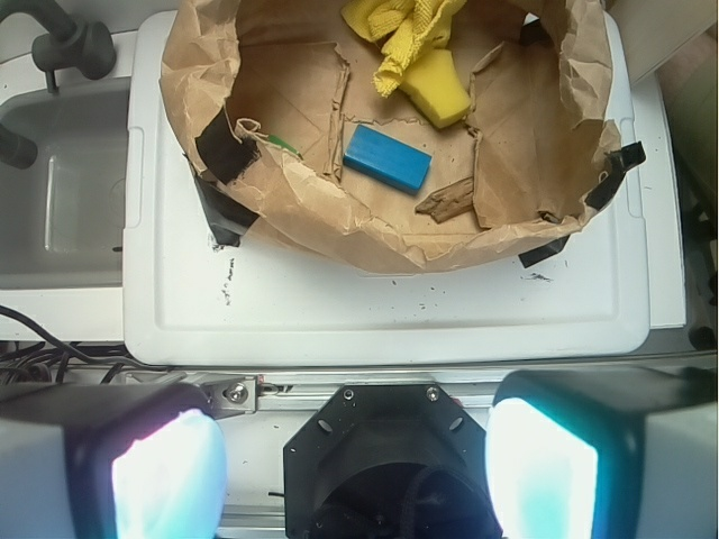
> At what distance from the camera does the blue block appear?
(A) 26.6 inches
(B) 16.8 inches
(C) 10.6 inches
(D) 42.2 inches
(C) 10.6 inches
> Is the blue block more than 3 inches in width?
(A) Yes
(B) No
(B) No
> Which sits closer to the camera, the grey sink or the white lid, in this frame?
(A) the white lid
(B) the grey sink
(A) the white lid
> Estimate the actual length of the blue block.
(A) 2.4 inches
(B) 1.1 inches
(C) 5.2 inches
(A) 2.4 inches
